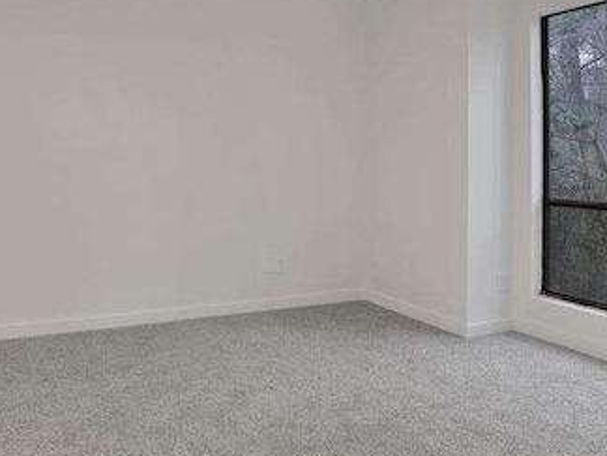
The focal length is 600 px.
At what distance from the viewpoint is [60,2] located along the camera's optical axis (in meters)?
3.60

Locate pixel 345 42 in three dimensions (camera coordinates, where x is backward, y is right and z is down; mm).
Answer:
(-4836, 329, -1504)

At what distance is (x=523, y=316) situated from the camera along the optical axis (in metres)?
4.39

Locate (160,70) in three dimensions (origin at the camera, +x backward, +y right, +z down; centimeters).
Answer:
(-401, -100, -110)

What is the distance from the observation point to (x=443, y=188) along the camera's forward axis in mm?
4344

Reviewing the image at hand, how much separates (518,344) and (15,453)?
3.03m

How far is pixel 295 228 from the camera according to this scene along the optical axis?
475cm

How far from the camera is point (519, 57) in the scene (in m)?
4.23

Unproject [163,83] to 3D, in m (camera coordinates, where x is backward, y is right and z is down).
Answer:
(-4.04, -0.98, -1.01)

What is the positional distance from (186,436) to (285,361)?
1.05 m

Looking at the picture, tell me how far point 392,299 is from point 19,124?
119 inches

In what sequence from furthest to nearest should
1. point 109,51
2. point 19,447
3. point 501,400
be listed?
point 109,51 → point 501,400 → point 19,447

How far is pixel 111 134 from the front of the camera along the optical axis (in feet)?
12.7

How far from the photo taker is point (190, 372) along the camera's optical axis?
3300 mm

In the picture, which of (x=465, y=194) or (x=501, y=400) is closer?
(x=501, y=400)

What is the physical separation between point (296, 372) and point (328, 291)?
1.59 m

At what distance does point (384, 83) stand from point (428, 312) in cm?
175

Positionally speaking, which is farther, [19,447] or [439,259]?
[439,259]

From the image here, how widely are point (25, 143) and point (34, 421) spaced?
1796 millimetres

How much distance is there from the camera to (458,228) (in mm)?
4259

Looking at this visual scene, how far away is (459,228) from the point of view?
13.9ft

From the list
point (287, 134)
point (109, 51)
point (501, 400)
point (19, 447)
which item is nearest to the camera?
point (19, 447)
